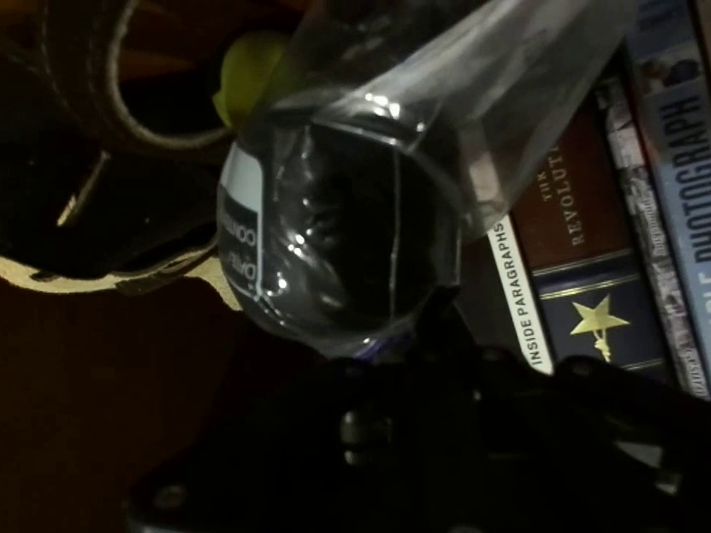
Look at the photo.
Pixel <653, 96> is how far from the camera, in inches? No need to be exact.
8in

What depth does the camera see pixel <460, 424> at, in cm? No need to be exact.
9cm

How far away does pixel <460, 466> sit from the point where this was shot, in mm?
83mm

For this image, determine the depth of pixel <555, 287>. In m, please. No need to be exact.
0.24m

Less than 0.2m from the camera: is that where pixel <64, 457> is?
No

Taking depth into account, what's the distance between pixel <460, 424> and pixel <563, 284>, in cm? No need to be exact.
16cm

